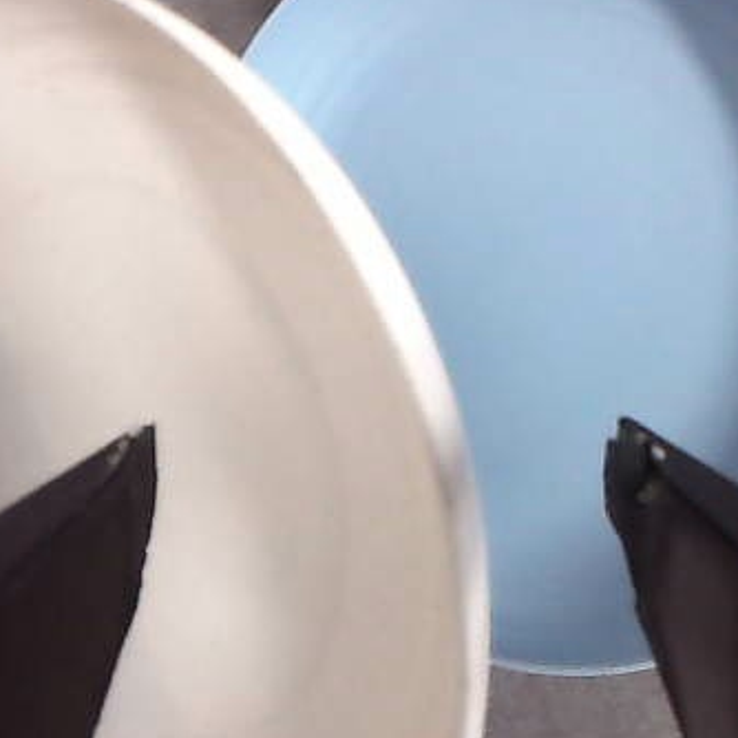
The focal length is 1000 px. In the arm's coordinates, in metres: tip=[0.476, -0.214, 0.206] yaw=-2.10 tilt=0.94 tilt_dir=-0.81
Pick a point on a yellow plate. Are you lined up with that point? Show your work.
Yellow plate: pixel (40, 297)
Going straight down, the gripper lands at: (266, 560)
Error right in the picture ≈ -0.046 m
Error up in the picture ≈ 0.055 m
Picture right, in the arm's axes = (cos(yaw), sin(yaw)) = (cos(-2.10), sin(-2.10)) = (-0.505, -0.863)
Picture up, in the arm's axes = (-sin(yaw), cos(yaw)) = (0.863, -0.505)
Move = error right × picture right + error up × picture up = -0.046 × (-0.505, -0.863) + 0.055 × (0.863, -0.505) = (0.071, 0.012) m
Target = tip + move = (0.476, -0.214) + (0.071, 0.012) = (0.547, -0.202) m
Distance to move = √(0.071² + 0.012²) = 0.072 m
Lined up (within 0.02 m)? 0.072 ≥ 0.02, so no
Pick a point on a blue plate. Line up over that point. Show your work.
Blue plate: pixel (635, 211)
Going straight down, the gripper lands at: (266, 560)
Error right in the picture ≈ 0.092 m
Error up in the picture ≈ 0.096 m
Picture right, in the arm's axes = (cos(yaw), sin(yaw)) = (cos(-2.10), sin(-2.10)) = (-0.505, -0.863)
Picture up, in the arm's axes = (-sin(yaw), cos(yaw)) = (0.863, -0.505)
Move = error right × picture right + error up × picture up = 0.092 × (-0.505, -0.863) + 0.096 × (0.863, -0.505) = (0.036, -0.128) m
Target = tip + move = (0.476, -0.214) + (0.036, -0.128) = (0.512, -0.342) m
Distance to move = √(0.036² + (-0.128)²) = 0.133 m
Lined up before the move (within 0.02 m)? 0.133 ≥ 0.02, so no
